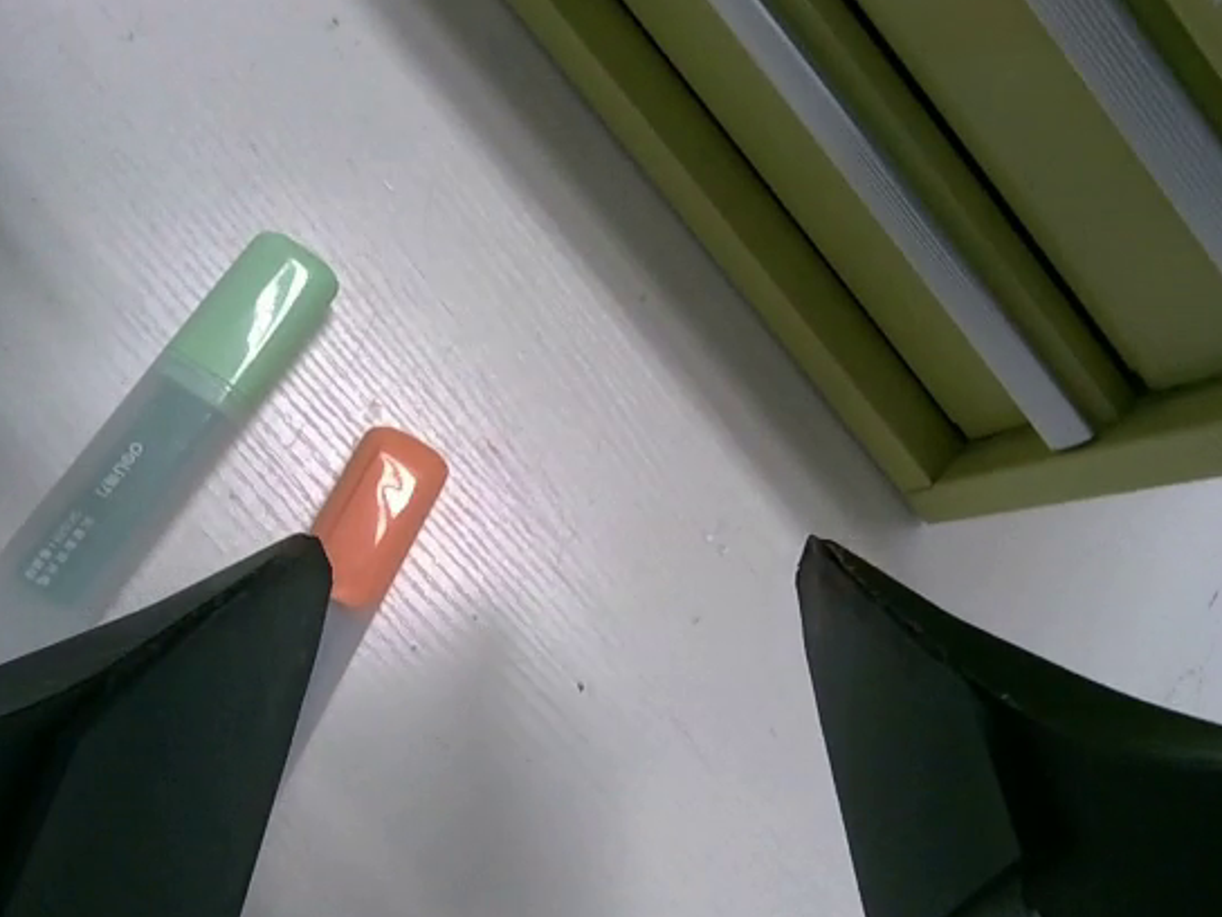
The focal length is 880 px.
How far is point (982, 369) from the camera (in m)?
0.249
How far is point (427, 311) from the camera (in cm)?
24.2
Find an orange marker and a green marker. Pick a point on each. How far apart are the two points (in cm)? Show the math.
Orange marker: pixel (376, 511), depth: about 21.1 cm
Green marker: pixel (81, 545), depth: about 19.0 cm
Offset across the image: about 5.9 cm
Depth offset = 21.1 - 19.0 = 2.1 cm
Distance = sqrt(offset across the image^2 + depth offset^2) = sqrt(5.9^2 + 2.1^2) = 6.3 cm
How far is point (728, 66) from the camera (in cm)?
24.0
